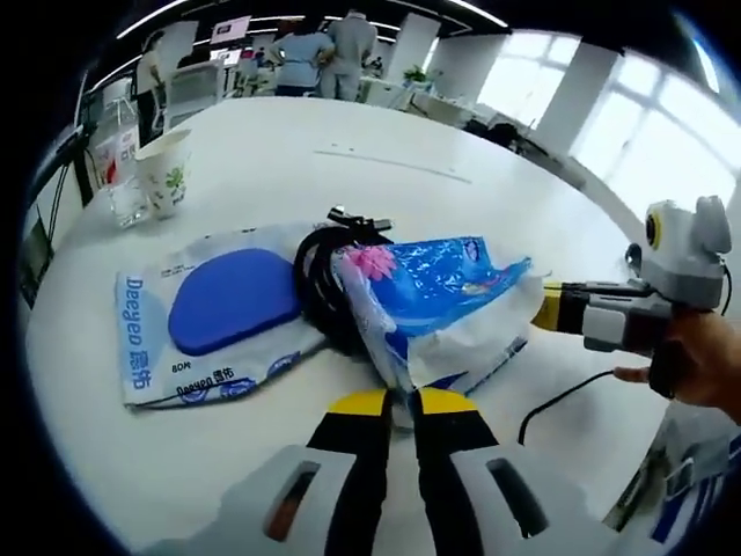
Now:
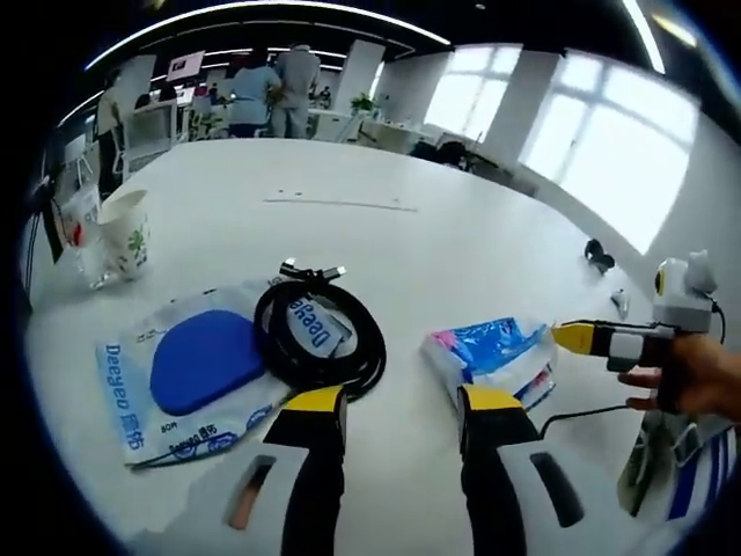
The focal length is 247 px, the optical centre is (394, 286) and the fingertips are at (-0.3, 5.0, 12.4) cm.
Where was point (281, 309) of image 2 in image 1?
[325, 254]
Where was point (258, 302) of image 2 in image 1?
[301, 245]
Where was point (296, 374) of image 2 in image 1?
[332, 321]
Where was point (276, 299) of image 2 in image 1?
[320, 244]
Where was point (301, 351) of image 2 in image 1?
[341, 298]
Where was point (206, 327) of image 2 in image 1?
[240, 265]
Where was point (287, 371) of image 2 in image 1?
[322, 316]
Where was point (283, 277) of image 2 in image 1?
[329, 222]
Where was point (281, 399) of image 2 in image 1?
[312, 347]
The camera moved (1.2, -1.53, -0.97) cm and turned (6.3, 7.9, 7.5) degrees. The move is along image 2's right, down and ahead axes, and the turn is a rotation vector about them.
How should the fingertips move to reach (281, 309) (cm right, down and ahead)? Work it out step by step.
Same point in image 1: (325, 254)
Lens distortion: too large to triangulate
Depth ~ 18.0 cm
Right of the camera ~ -8.9 cm
Down from the camera ~ 1.8 cm
From the fingertips = (right, down, depth) - fingertips = (-8.9, 1.8, 18.0) - (-0.3, 5.0, 12.4) = (-8.6, -3.2, 5.6) cm
Between the fingers? no
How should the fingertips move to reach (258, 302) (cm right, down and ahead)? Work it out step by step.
Same point in image 1: (301, 245)
Lens distortion: too large to triangulate
Depth ~ 17.3 cm
Right of the camera ~ -10.8 cm
Down from the camera ~ 1.3 cm
From the fingertips = (right, down, depth) - fingertips = (-10.8, 1.3, 17.3) - (-0.3, 5.0, 12.4) = (-10.5, -3.7, 4.9) cm
Between the fingers? no
